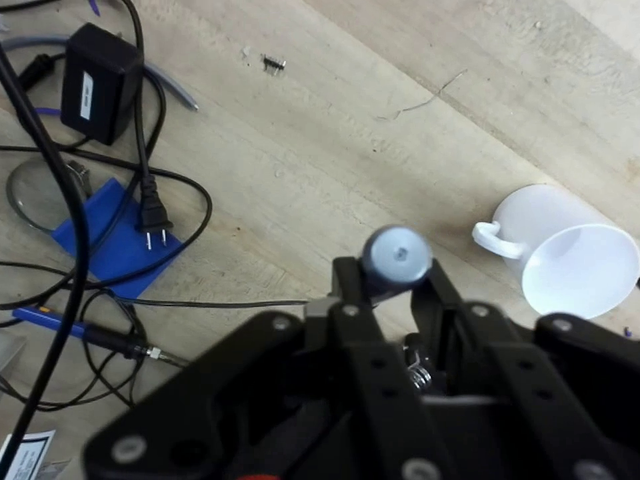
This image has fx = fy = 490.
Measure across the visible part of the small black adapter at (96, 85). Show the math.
Actual span ≈ 7.1 cm
Edges: (83, 133), (112, 34)
Apparent span = √((112 − 83)² + (133 − 34)²) = 103 px
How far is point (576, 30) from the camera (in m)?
0.33
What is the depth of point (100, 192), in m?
0.37
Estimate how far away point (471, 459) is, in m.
0.08
